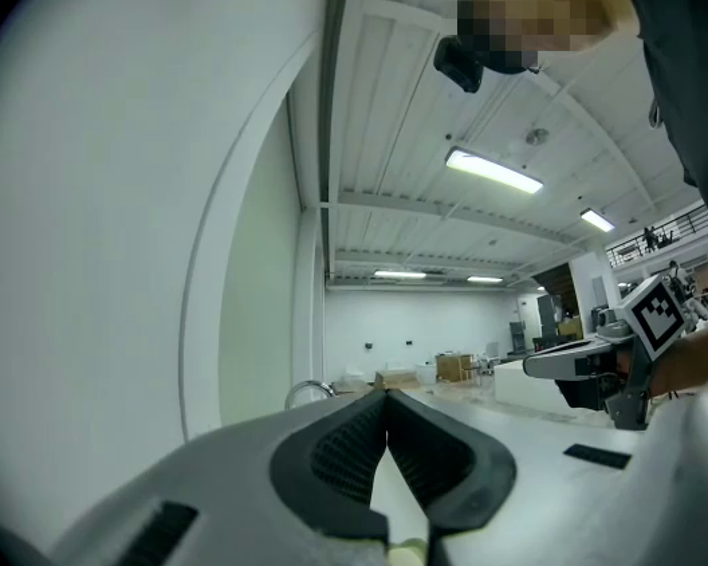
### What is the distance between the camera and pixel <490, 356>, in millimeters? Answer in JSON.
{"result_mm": 4689}

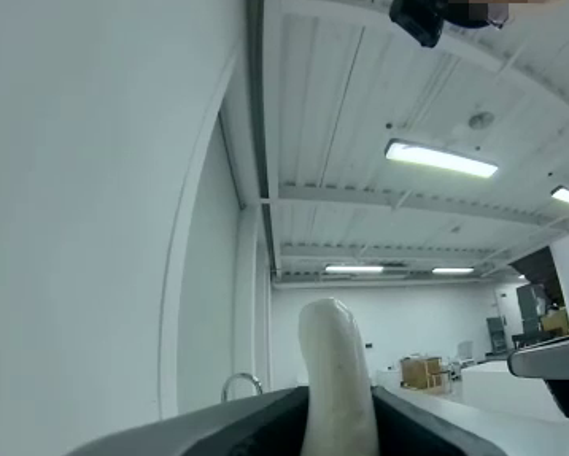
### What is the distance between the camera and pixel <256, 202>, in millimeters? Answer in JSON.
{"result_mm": 2800}

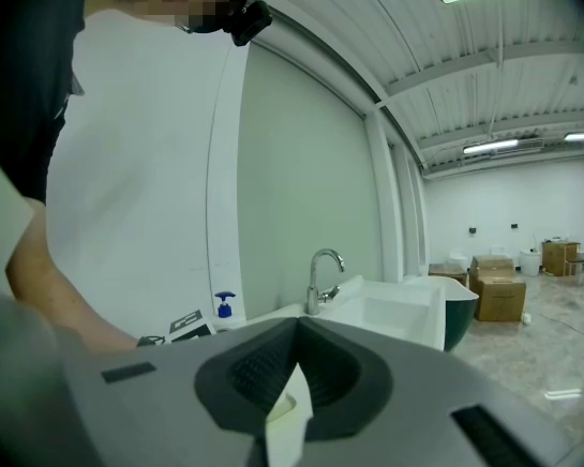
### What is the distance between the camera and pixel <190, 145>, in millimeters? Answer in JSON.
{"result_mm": 414}

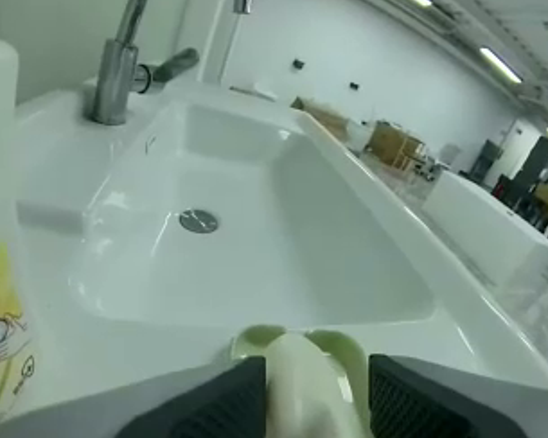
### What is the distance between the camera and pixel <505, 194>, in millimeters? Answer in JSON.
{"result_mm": 4234}

